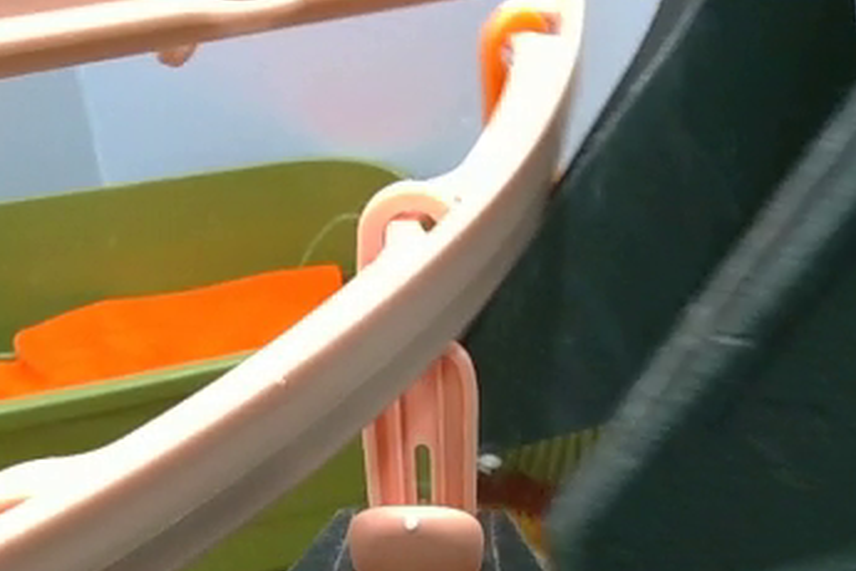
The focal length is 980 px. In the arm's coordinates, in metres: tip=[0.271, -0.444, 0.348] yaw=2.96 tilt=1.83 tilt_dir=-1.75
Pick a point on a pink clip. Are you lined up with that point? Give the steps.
Pink clip: pixel (415, 542)
Where the gripper would land, going straight down: (426, 534)
Gap right in the picture ≈ 0.000 m
Gap up in the picture ≈ -0.021 m
Picture right, in the arm's axes = (cos(yaw), sin(yaw)) = (cos(2.96), sin(2.96)) = (-0.984, 0.181)
Picture up, in the arm's axes = (-sin(yaw), cos(yaw)) = (-0.181, -0.984)
Move = gap right × picture right + gap up × picture up = 0.000 × (-0.984, 0.181) + (-0.021) × (-0.181, -0.984) = (0.004, 0.021) m
New position = tip + move = (0.271, -0.444) + (0.004, 0.021) = (0.275, -0.423) m
Distance to move = √(0.004² + 0.021²) = 0.021 m
Lined up (within 0.02 m)? 0.021 ≥ 0.02, so no
